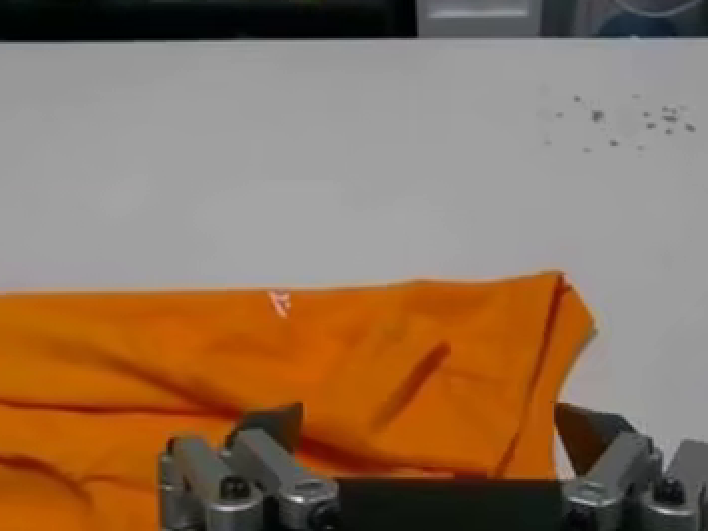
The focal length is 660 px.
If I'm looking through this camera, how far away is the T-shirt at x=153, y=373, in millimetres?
355 millimetres
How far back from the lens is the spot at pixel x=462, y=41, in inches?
25.5 inches
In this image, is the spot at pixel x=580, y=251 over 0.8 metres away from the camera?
no
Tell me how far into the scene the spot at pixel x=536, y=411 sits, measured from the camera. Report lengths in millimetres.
312 millimetres
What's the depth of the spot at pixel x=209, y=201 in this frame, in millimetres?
487 millimetres
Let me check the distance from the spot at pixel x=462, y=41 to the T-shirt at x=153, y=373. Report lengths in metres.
0.457 metres
